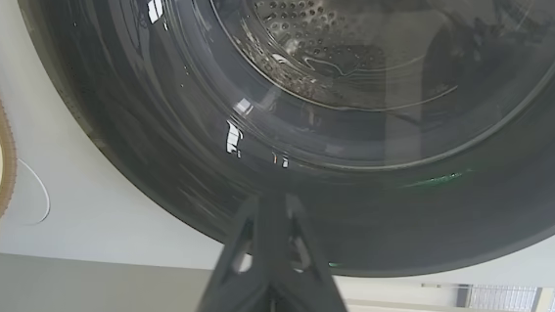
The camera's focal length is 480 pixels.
From where the camera is, is the point at (136,199) the more distant one compared to the point at (38,35)?
Answer:
Yes
Please report the distance between the lens and the point at (426,120). In mm, please.
Answer:
~362 mm
Depth estimate for the point at (397,186), please. In mm, please.
Answer:
~371 mm
Let me know the depth of the point at (212,153). In mm, please.
Answer:
~378 mm
How distant is the point at (386,148) from the point at (212,153), in mm?
Answer:
~137 mm
Give me the depth of the point at (386,148). In mm, please.
Answer:
~373 mm
